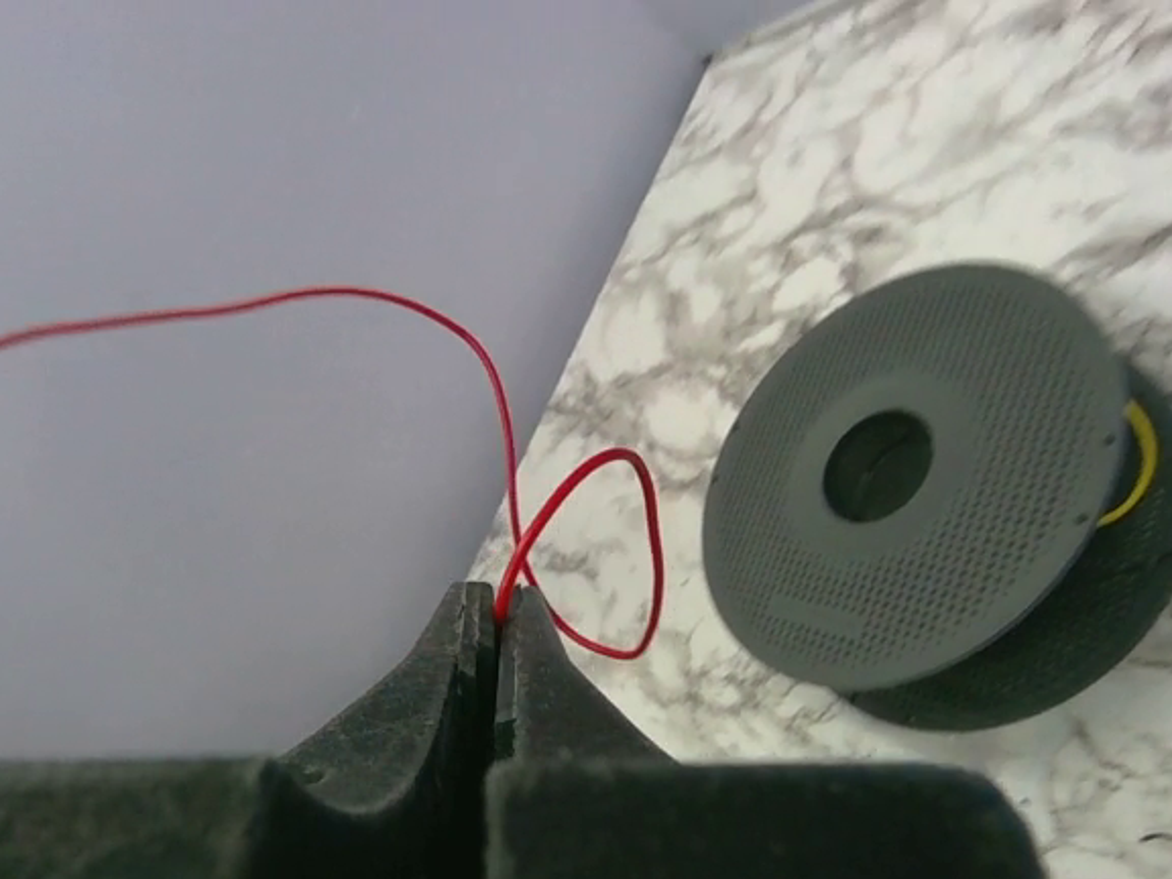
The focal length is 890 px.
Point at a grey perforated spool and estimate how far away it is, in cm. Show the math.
Pixel: (867, 591)
Edge pixels: (743, 646), (1081, 307)
Apparent size = sqrt((1081 - 743)^2 + (646 - 307)^2) = 479 px
Actual size ≈ 19.1 cm
Distance from the camera = focal length * actual size / apparent size = 890 * 19.1 / 479 = 35.5 cm
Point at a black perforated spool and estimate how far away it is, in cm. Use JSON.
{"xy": [1089, 621], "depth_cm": 34.5}
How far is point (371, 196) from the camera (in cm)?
75.1
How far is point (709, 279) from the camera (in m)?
0.674
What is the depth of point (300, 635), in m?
0.775
